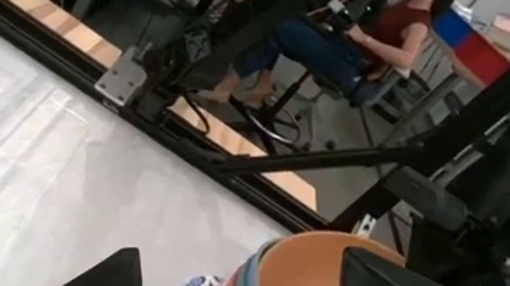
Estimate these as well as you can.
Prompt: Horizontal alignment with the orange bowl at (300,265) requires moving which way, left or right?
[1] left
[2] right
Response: 2

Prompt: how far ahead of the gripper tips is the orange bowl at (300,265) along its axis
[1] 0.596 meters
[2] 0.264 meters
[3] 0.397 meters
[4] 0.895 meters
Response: 2

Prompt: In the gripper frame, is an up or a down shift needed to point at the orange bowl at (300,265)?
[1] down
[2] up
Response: 1

